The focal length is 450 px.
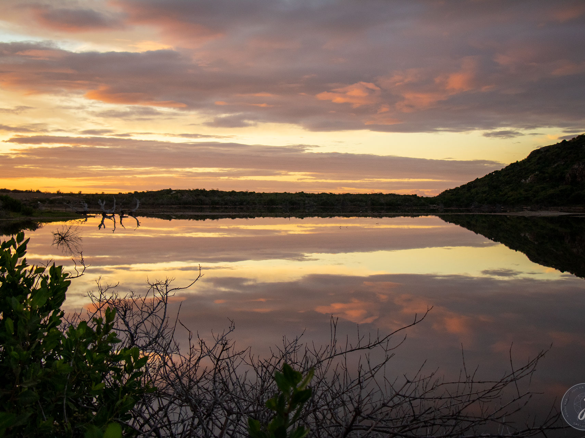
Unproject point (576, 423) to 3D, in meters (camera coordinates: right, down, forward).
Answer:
(2.91, 2.10, 4.61)

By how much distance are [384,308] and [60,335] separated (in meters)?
8.02

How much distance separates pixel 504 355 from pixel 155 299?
23.4 ft

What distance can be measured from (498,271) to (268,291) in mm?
8448

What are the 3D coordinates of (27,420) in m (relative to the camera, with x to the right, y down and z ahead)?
(-1.34, 1.02, 2.25)

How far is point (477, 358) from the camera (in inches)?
273

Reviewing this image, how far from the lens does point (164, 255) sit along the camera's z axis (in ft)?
56.4

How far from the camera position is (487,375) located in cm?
623

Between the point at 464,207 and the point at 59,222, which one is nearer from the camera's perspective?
the point at 59,222

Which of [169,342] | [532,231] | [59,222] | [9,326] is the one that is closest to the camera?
[9,326]

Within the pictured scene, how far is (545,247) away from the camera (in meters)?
21.2

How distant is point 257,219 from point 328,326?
32.5 meters

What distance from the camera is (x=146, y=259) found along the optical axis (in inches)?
636

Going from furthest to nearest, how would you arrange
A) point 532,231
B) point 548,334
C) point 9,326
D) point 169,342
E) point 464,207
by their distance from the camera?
point 464,207 > point 532,231 > point 548,334 > point 169,342 > point 9,326

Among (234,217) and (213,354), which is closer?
(213,354)

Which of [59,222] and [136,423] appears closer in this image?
[136,423]

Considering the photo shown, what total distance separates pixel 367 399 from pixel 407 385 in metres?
1.03

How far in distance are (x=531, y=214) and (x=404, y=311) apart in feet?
151

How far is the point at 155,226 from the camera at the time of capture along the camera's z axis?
31923mm

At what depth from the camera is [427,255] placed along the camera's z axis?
1844cm

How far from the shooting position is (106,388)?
278 cm

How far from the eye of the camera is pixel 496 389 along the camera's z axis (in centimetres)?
409

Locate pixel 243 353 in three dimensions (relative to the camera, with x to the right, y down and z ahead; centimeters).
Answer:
(-72, 199, 658)
